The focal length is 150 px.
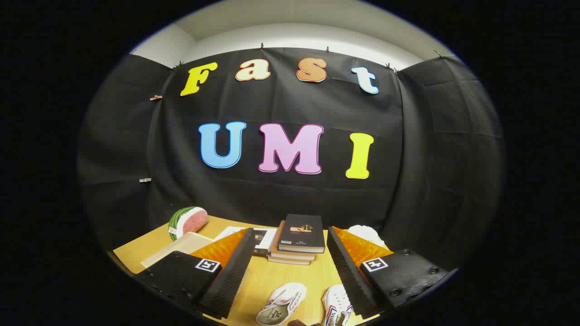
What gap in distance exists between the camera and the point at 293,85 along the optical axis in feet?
2.565

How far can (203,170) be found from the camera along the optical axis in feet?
2.773

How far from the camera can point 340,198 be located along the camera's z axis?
0.869 m

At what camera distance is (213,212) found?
874 mm

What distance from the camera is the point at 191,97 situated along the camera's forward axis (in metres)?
0.771

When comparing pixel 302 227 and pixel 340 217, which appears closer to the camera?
pixel 302 227

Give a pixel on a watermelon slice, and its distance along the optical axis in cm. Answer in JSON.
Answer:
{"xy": [188, 222], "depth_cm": 52.3}

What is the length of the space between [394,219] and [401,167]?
43.5cm

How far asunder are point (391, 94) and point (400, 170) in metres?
0.639

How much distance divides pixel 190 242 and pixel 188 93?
111.5 centimetres

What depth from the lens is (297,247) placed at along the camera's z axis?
44.1 cm

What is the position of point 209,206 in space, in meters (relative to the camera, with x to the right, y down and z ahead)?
(-0.575, 0.293, 0.867)

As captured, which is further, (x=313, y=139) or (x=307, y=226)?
(x=313, y=139)

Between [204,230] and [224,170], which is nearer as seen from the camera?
[204,230]

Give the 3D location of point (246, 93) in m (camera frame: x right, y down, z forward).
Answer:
(-0.295, -0.535, 0.783)

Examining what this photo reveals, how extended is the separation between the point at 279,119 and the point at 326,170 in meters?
0.434

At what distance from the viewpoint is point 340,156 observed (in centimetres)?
83.9

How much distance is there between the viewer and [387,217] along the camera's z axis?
0.902 m
